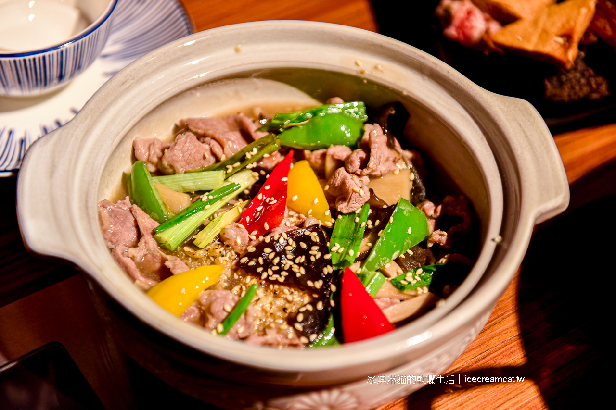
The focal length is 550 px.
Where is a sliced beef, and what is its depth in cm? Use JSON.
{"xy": [225, 130], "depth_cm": 29.5}
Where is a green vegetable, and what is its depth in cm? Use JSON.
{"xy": [314, 112], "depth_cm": 29.2}
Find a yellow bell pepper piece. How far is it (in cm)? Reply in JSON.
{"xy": [184, 288], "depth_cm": 23.6}
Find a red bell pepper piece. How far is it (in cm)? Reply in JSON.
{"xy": [268, 201], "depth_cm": 27.2}
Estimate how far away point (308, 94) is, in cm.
30.5
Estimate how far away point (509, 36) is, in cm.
33.2
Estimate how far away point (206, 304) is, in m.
0.239
